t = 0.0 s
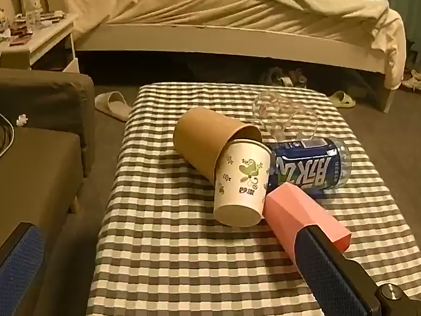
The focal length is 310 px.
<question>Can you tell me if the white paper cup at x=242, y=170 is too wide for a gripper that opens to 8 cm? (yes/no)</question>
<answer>No.</answer>
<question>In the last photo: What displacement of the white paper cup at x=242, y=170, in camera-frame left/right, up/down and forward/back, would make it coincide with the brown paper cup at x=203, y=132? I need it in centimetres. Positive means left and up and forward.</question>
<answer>[3.7, 4.2, 4.3]</answer>
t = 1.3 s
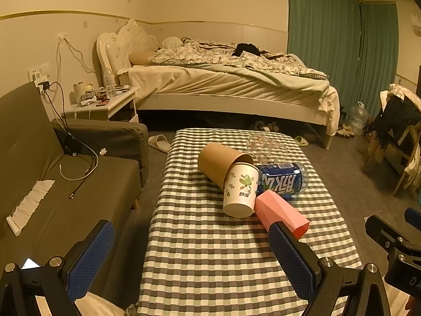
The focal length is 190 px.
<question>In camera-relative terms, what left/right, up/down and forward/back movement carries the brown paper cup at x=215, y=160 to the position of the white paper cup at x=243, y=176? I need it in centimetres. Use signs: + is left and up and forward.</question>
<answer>[-4.3, -3.0, -3.5]</answer>
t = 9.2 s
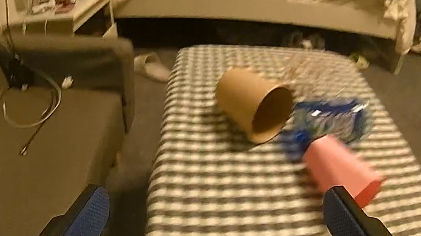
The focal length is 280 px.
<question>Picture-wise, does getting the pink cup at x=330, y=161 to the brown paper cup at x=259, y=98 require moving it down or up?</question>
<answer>up</answer>
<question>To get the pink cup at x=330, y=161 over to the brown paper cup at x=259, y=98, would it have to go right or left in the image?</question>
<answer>left</answer>
